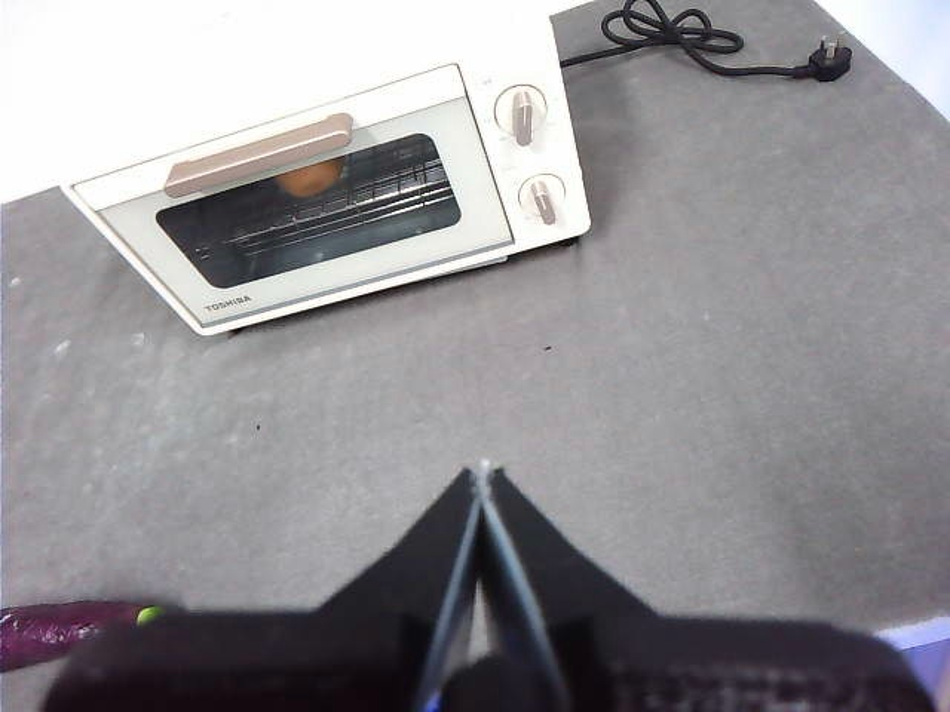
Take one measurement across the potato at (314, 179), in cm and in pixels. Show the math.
Actual size ≈ 4.7 cm
Edges: (282, 189), (342, 172)
Size in pixels = √((342 − 282)² + (189 − 172)²) = 62 px
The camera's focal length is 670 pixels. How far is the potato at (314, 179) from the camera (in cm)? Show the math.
Depth = focal length × actual size / size in pixels = 670 × 4.7 / 62 = 50.8 cm
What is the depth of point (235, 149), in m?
0.459
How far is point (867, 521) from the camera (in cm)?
38.7
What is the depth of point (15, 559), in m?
0.528
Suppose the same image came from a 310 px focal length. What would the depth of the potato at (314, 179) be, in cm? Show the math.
Depth = focal length × actual size / size in pixels = 310 × 4.7 / 62 = 23.5 cm
